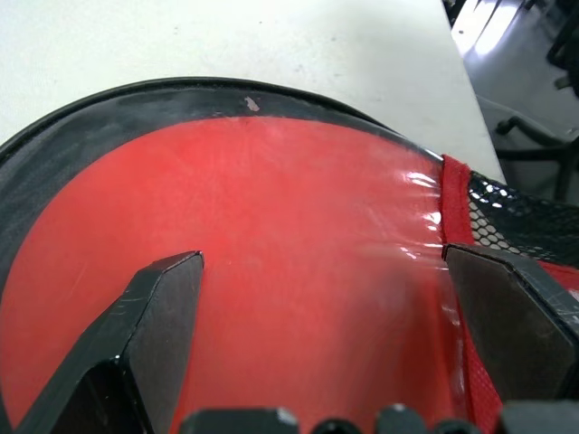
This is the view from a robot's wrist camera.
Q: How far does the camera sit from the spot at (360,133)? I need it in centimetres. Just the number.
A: 15
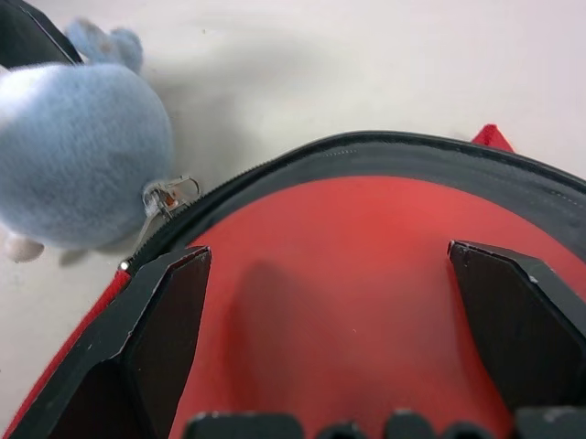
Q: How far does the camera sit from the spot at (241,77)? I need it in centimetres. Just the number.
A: 22
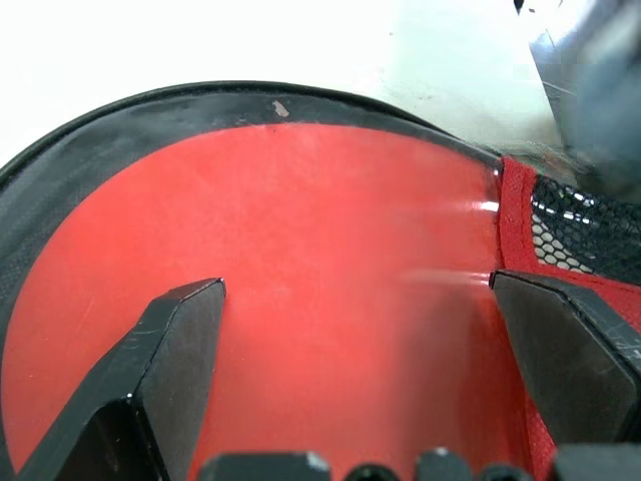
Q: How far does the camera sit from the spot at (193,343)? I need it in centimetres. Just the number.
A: 8
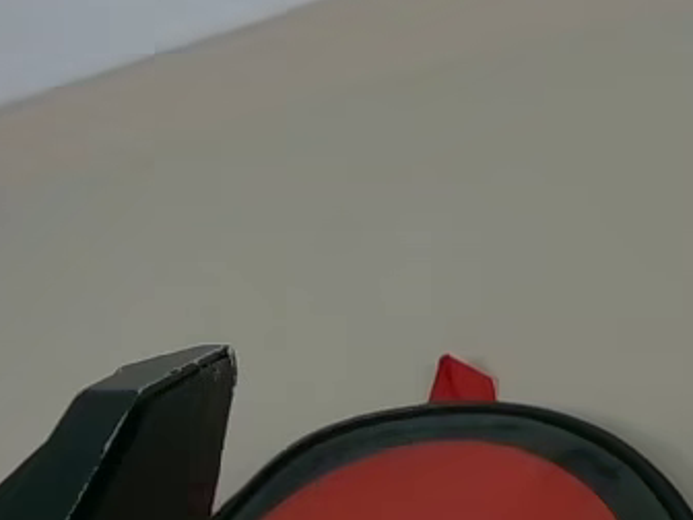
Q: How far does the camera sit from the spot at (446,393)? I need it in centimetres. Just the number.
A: 25
